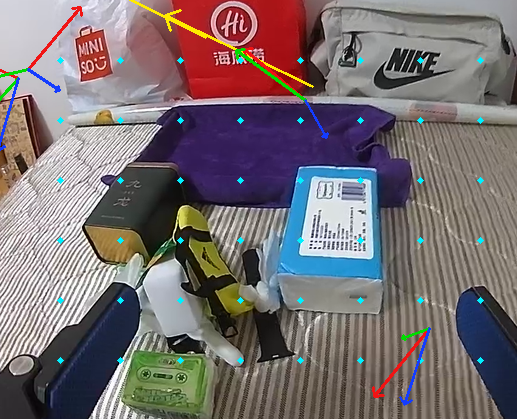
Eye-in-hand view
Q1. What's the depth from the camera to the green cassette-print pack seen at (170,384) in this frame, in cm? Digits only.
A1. 27.5

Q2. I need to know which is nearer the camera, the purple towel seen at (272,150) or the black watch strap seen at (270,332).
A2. black watch strap

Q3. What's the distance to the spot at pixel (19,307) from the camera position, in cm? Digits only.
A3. 38.0

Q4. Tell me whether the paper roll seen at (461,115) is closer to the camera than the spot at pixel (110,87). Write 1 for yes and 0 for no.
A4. 1

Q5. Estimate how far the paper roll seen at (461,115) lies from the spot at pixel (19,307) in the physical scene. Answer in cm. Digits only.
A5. 71.4

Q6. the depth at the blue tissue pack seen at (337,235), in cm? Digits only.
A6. 33.3

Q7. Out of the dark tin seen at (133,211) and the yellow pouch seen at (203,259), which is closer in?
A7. yellow pouch

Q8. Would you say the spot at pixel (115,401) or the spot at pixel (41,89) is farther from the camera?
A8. spot at pixel (41,89)

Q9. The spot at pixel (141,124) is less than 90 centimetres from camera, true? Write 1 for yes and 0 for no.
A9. 1

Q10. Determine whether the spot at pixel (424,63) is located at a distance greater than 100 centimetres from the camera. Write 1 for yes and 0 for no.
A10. 0

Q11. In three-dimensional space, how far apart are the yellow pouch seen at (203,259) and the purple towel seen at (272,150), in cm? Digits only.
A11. 27.4

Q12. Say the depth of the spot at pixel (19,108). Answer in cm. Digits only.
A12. 89.8

